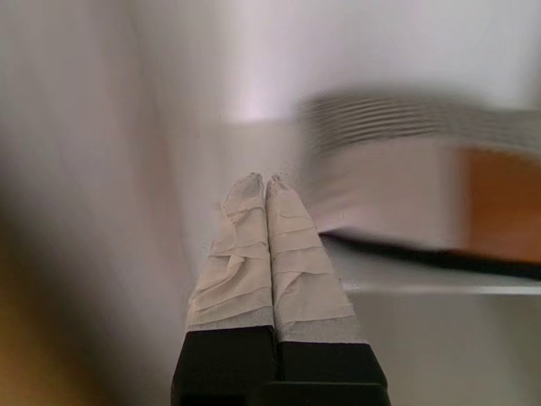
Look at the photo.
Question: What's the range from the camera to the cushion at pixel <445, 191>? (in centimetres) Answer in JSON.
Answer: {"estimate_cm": 62.8}

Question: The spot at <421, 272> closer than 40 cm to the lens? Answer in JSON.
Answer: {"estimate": false}

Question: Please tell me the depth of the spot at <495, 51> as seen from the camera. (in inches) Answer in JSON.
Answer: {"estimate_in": 34.0}

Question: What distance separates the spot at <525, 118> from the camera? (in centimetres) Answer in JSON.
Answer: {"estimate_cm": 96.3}

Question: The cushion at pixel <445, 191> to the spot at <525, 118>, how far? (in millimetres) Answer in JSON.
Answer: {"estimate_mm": 479}

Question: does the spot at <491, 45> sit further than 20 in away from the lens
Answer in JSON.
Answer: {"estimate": true}

